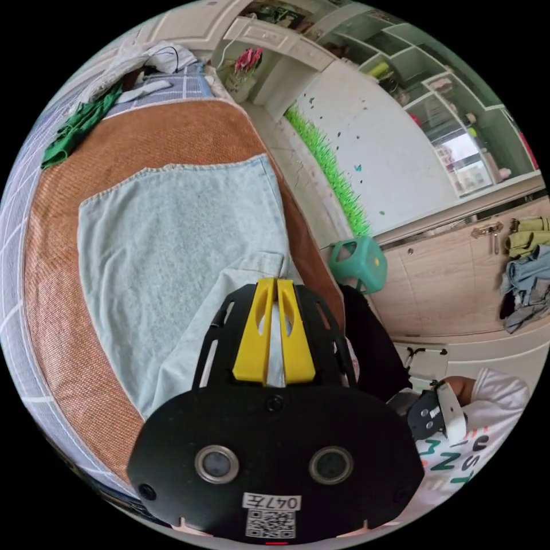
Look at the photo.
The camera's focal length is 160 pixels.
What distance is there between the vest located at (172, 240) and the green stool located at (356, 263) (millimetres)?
1070mm
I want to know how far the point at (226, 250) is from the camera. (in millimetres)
298mm
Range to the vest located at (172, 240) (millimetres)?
254mm
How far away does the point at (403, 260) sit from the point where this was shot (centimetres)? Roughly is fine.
118cm
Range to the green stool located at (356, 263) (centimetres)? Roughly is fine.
103cm
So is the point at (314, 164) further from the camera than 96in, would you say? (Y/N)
N
